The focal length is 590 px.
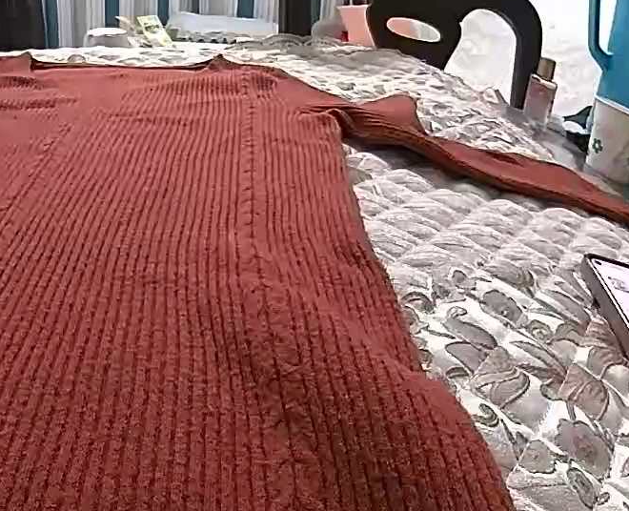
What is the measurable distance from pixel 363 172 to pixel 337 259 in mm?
136

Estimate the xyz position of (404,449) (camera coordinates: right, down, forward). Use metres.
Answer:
(0.023, 0.044, 0.132)

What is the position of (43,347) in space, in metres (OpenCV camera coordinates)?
(-0.077, 0.025, 0.153)

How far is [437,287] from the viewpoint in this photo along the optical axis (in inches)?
9.78

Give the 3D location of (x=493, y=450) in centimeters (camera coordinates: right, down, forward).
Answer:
(5.7, 5.5, 16.6)

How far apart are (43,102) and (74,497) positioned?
0.347 m

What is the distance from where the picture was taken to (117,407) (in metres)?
0.138

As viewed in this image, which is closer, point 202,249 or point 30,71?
point 202,249

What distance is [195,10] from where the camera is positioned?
4.056m

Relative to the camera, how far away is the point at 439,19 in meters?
0.799

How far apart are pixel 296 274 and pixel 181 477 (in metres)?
0.101

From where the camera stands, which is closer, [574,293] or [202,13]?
[574,293]

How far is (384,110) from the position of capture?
1.327 ft

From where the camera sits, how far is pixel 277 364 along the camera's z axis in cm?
15.8

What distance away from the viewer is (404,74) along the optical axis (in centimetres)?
68.2

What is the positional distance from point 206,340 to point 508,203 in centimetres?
26.0

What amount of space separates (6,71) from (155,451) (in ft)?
1.551

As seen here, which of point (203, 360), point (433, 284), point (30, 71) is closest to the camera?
point (203, 360)

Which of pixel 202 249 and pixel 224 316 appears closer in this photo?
pixel 224 316

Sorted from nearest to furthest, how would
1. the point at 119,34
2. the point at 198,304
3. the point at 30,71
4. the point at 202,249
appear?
the point at 198,304 < the point at 202,249 < the point at 30,71 < the point at 119,34

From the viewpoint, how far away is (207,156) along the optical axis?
1.027 feet

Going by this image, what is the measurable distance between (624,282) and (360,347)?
193 millimetres

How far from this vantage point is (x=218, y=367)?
0.160m
